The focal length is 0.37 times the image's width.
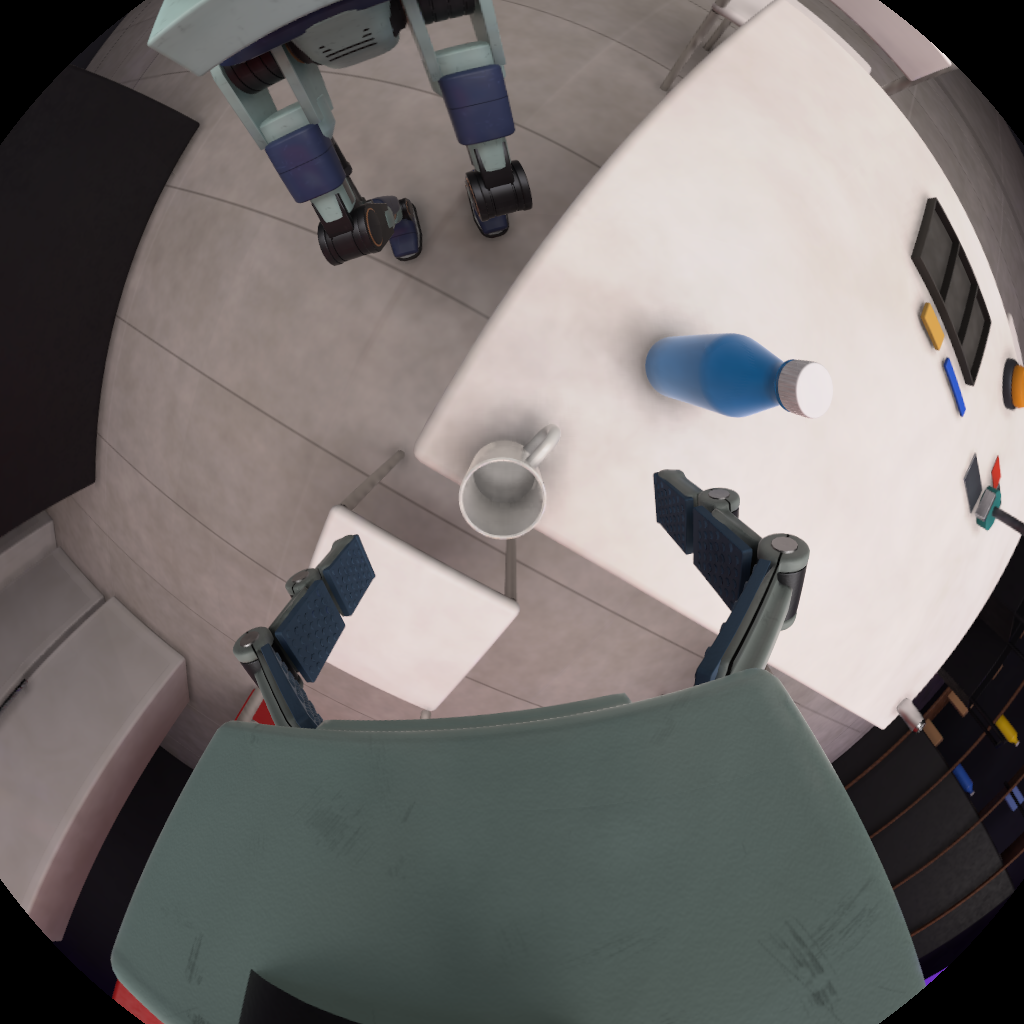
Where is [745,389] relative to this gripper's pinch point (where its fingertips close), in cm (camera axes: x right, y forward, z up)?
(14.2, 1.8, 8.0)

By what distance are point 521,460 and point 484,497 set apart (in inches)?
3.53

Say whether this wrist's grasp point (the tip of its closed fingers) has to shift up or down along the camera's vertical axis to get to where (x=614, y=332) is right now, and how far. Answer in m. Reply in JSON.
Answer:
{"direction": "up", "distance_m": 0.173}

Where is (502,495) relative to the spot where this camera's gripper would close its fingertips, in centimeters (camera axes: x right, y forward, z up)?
(-0.6, 20.3, 2.3)

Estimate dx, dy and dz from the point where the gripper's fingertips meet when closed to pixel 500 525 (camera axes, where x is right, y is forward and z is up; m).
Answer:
(-0.007, 0.161, -0.005)

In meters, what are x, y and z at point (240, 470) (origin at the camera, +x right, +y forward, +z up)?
(-0.985, 1.129, 0.151)

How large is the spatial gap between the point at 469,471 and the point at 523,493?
0.093 m

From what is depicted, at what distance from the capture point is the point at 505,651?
4.676ft

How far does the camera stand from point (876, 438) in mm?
343

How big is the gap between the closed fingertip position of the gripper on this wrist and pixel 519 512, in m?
0.178

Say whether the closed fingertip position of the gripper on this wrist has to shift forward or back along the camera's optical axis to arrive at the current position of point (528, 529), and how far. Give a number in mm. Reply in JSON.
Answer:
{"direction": "forward", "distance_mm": 140}

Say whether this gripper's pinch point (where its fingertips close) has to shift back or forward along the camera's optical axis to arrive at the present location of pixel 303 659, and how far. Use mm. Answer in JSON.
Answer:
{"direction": "back", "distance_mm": 59}

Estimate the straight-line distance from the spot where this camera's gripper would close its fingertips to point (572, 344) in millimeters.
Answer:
228

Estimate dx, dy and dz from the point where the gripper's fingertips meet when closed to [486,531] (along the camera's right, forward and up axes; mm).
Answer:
(-18, 144, -9)

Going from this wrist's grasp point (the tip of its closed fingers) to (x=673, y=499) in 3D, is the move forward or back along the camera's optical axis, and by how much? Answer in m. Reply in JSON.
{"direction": "back", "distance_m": 0.031}

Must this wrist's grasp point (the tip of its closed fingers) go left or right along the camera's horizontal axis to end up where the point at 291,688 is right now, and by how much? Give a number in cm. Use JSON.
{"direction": "left", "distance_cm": 5.4}

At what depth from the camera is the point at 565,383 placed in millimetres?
336

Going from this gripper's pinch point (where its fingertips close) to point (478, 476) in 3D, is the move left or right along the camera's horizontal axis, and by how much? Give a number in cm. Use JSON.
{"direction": "left", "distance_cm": 2.9}

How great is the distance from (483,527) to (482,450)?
7.2 cm

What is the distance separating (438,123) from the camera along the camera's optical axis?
695 millimetres
